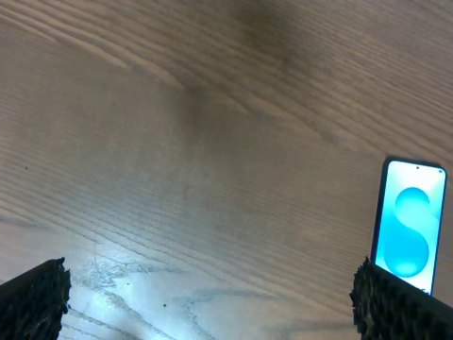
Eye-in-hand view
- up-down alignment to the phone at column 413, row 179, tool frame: Down 9 cm.
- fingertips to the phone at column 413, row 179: 34 cm.
